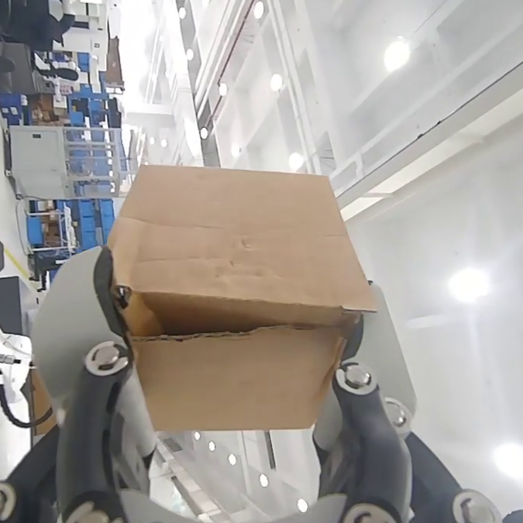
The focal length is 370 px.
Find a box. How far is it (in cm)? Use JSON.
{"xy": [241, 287], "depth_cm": 10.5}
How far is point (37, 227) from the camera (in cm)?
698.9
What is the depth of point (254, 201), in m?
0.138
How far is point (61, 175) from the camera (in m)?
6.133
